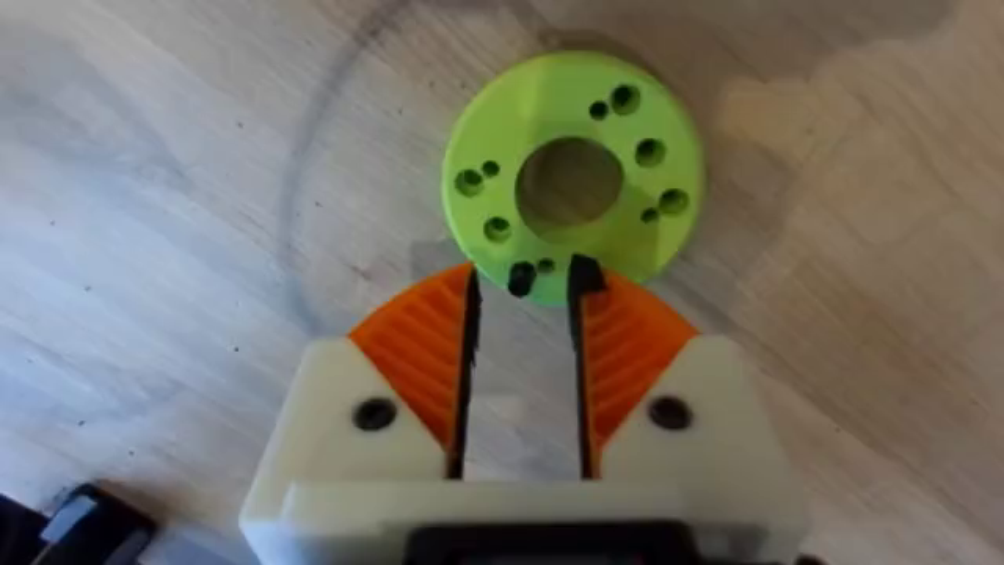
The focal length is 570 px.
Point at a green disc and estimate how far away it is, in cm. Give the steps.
Position in the image: (573, 94)
Endpoints: (446, 211), (696, 137)
Span in pixels = sqrt((696 - 446)^2 + (211 - 137)^2) = 261 px
Physical span ≈ 8.9 cm
Depth = focal length * physical span / span in pixels = 570 * 8.9 / 261 = 19.4 cm
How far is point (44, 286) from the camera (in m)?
0.248
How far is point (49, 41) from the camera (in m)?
0.210
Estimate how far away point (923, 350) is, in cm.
23.5
